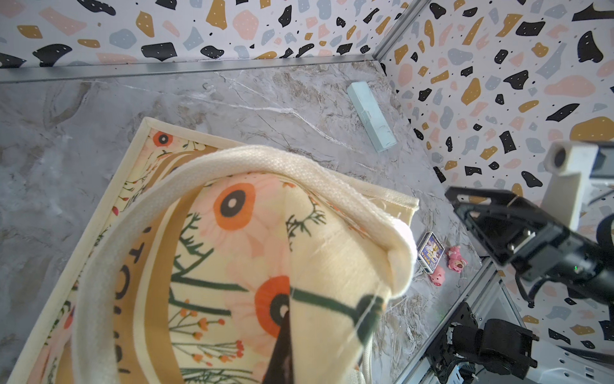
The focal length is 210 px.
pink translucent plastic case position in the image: pink translucent plastic case not found
